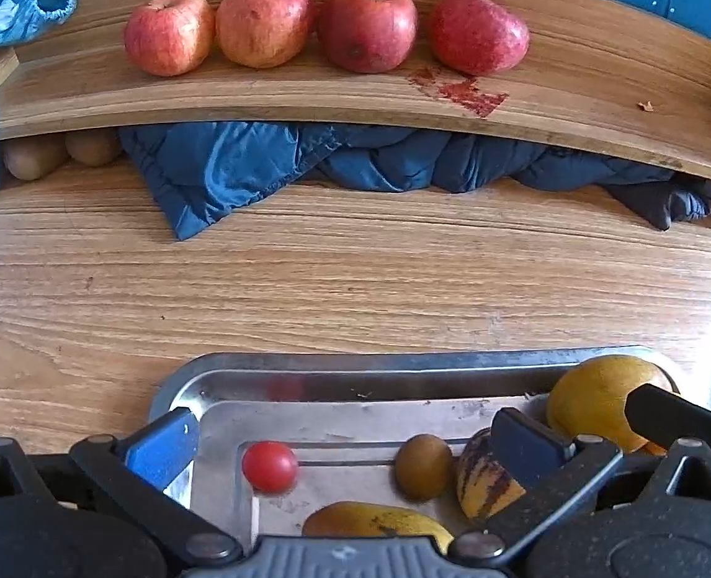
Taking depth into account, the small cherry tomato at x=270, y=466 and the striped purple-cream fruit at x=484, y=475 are 0.093 metres apart.
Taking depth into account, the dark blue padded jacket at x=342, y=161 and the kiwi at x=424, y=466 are 0.203 metres apart.
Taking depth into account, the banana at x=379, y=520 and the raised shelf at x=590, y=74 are 0.362 metres apart.
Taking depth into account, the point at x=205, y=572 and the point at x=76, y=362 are 0.228 metres apart.
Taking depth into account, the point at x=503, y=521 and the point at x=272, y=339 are 0.196 metres apart.
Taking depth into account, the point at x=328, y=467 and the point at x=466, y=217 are 0.190 metres apart.
